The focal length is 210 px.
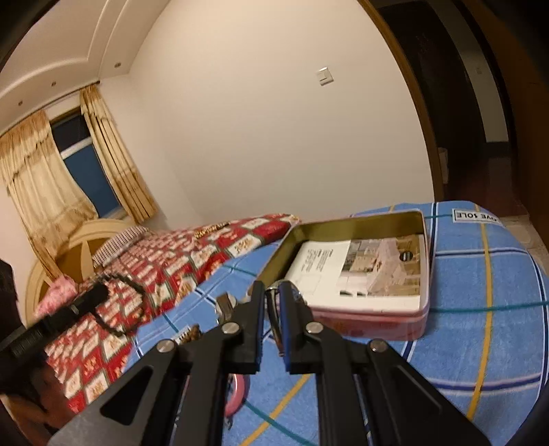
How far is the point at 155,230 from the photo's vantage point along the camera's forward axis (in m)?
2.110

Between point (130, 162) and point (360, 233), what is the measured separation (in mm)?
2352

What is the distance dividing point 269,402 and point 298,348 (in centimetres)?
13.8

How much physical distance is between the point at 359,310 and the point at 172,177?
2438 millimetres

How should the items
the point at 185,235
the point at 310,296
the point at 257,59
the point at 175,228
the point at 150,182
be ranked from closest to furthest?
1. the point at 310,296
2. the point at 185,235
3. the point at 257,59
4. the point at 150,182
5. the point at 175,228

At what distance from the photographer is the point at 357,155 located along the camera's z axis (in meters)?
1.090

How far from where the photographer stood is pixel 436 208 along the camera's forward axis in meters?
0.239

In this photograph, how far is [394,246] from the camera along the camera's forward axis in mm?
239

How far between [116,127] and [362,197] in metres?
2.557

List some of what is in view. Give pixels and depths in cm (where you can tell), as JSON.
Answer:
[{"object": "thin metal bangle", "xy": [275, 323]}, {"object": "printed leaflet", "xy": [360, 268], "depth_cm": 24.5}, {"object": "brown bead bracelet", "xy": [189, 333]}, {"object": "open pink tin", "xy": [377, 319], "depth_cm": 14.1}]

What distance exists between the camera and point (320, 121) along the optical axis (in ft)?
3.573

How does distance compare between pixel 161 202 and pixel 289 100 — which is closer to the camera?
pixel 289 100

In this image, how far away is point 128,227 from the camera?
1724 millimetres

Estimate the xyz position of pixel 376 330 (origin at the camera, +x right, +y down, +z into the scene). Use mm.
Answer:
(93, 83, 150)

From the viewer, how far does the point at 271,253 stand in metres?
0.372

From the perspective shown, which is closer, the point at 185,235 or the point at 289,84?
the point at 185,235

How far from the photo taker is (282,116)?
119.1cm

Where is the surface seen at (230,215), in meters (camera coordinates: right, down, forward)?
(-0.370, -0.191, 2.044)
